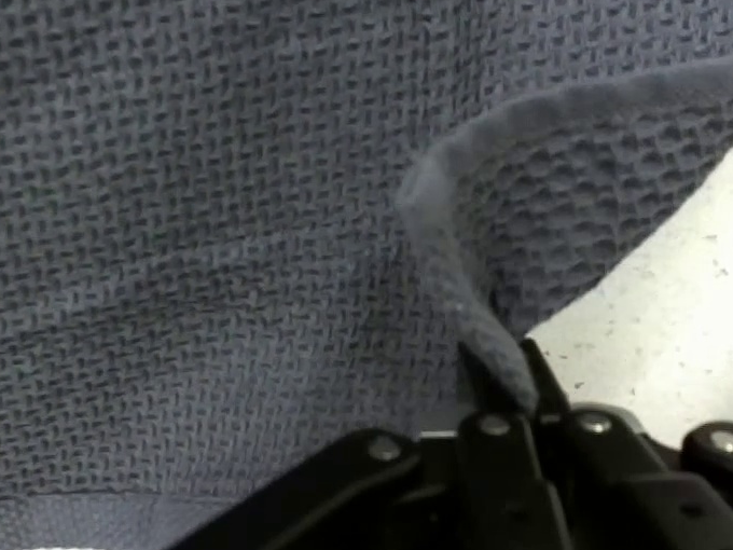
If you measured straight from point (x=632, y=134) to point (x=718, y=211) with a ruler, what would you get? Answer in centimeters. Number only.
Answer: 9.8
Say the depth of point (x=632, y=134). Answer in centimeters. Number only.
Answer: 14.3
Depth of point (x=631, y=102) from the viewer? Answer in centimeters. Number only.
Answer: 14.2
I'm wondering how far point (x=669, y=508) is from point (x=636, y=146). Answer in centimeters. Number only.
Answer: 7.1
